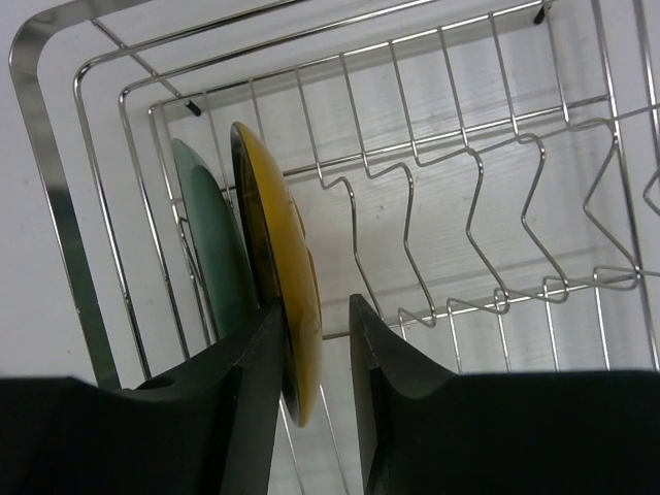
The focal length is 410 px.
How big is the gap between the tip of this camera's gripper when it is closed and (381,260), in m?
0.139

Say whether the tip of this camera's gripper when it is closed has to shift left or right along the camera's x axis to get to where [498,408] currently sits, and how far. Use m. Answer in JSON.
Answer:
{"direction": "right", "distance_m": 0.018}

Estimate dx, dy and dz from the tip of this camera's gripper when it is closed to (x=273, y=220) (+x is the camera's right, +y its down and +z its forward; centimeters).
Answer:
(-1.6, -3.0, 0.1)

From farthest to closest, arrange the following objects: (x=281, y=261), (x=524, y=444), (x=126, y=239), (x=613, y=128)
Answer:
(x=126, y=239), (x=613, y=128), (x=281, y=261), (x=524, y=444)

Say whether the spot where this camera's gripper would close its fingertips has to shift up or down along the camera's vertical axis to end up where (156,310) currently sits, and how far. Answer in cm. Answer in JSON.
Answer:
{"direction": "down", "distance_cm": 2.6}

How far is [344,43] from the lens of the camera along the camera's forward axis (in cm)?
26.7

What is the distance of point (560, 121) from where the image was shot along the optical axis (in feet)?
0.857

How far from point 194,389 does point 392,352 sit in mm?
43

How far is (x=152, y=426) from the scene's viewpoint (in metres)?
0.047

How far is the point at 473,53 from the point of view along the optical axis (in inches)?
10.29

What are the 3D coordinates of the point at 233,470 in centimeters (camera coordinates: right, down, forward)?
(-1.8, 4.0, 7.3)

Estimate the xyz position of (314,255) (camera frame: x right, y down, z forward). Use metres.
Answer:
(-0.012, 0.003, 0.285)

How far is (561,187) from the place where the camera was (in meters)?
0.265

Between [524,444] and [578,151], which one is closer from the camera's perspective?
[524,444]

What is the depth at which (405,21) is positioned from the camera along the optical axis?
0.861ft

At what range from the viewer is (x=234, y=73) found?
276 mm

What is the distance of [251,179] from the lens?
0.155m

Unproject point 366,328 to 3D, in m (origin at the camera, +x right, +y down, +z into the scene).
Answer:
(0.009, 0.020, 0.106)

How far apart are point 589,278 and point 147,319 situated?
12.34 inches

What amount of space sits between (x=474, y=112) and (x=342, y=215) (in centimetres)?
10.9

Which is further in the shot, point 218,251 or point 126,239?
point 126,239

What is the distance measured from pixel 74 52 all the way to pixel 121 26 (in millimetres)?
39

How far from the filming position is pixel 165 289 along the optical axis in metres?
0.299

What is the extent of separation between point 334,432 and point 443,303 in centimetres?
12.5

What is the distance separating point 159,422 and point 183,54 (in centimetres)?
29.0

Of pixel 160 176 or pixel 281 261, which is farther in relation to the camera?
pixel 160 176

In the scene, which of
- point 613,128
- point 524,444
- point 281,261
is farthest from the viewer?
point 613,128
